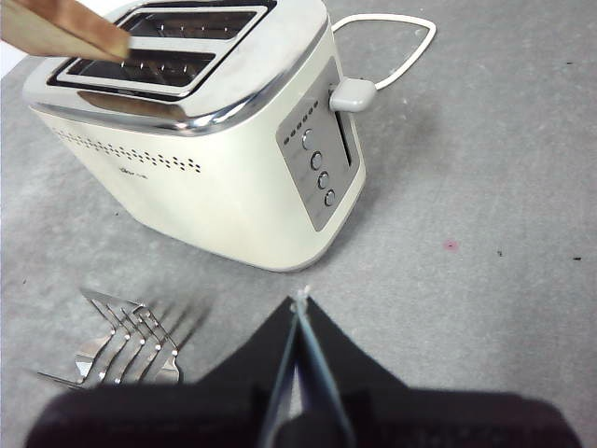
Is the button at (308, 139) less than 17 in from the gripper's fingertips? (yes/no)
yes
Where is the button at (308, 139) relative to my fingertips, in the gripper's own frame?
0.1 in to the right / 0.8 in up / 6.9 in forward
